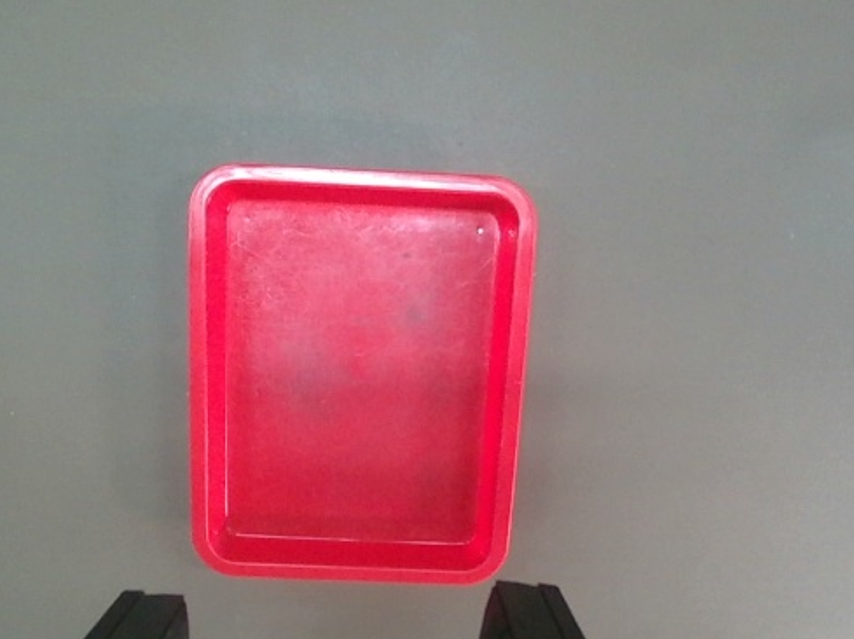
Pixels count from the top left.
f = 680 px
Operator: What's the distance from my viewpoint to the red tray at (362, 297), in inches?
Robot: 21.8
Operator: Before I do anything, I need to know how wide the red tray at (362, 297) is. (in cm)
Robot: 26.3
